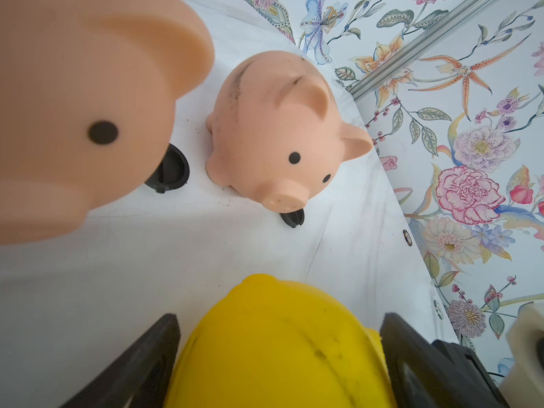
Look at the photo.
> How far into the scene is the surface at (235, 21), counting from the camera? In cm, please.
The depth is 32.1 centimetres.
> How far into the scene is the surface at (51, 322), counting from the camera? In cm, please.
The depth is 10.1 centimetres.
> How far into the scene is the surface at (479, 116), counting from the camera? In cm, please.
The depth is 56.9 centimetres.
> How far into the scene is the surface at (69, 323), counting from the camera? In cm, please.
The depth is 10.5 centimetres.
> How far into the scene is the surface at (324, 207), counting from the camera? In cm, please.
The depth is 30.9 centimetres.
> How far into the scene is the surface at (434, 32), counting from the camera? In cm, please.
The depth is 60.6 centimetres.
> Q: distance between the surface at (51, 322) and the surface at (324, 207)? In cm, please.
It comes to 26.8 centimetres.
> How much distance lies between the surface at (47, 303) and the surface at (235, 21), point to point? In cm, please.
Approximately 35.9 centimetres.
